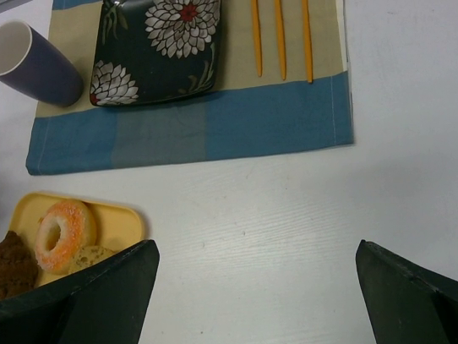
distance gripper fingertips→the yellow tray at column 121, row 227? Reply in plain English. That's about 33.3 cm.
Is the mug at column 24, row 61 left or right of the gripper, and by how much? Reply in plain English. 28.6 cm left.
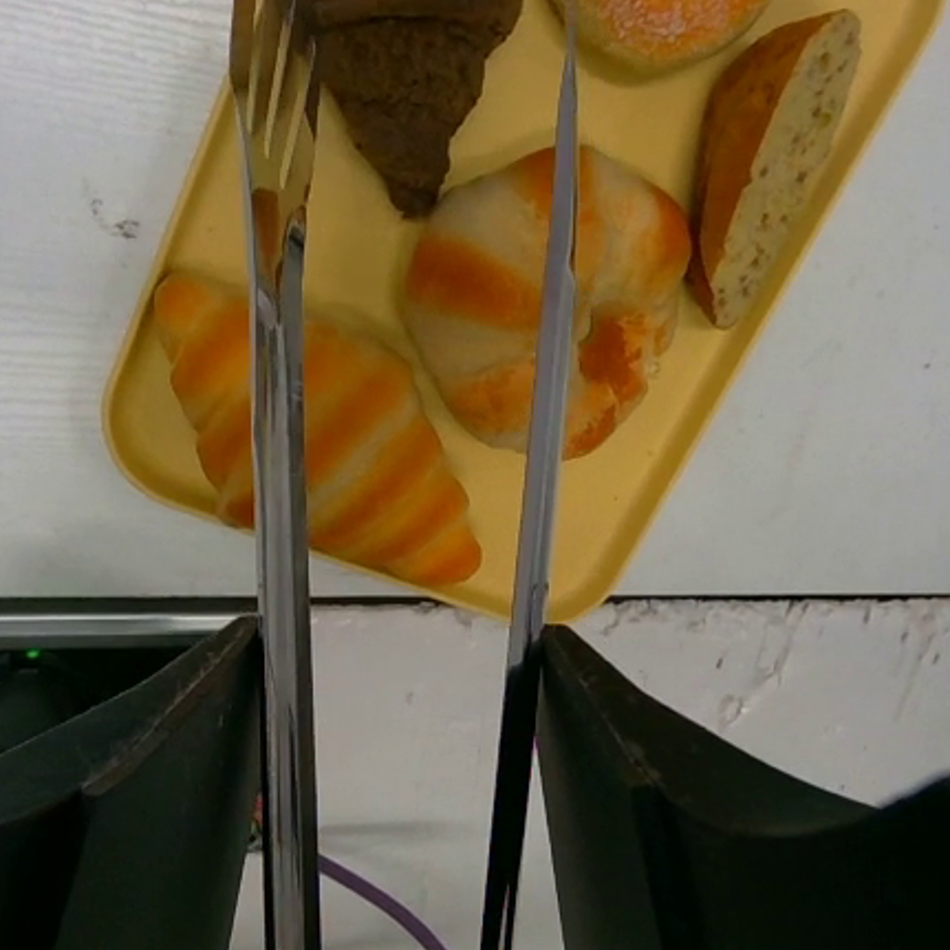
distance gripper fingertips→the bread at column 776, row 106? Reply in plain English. That's about 23.3 cm.
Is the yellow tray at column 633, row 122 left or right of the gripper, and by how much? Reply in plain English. 7.5 cm right.
